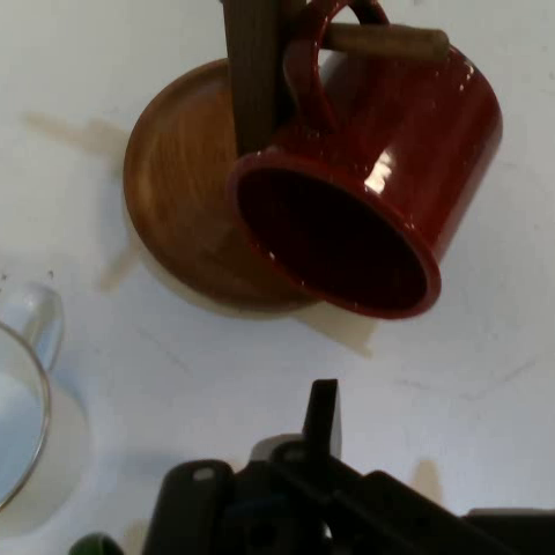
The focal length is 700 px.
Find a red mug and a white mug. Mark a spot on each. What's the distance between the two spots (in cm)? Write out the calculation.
Red mug: pixel (389, 220), depth ~ 25.3 cm
White mug: pixel (42, 433), depth ~ 26.3 cm
Gap in the image plane ~ 15.1 cm
Depth gap = 26.3 - 25.3 = 1.0 cm
Straight-line distance = sqrt(gap in the image plane**2 + depth gap**2) = sqrt(15.1**2 + 1.0**2) = 15.1 cm
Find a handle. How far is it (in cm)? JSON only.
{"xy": [31, 309], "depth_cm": 30.3}
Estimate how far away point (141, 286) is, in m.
0.370
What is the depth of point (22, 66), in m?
0.409
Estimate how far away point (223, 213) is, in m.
0.375
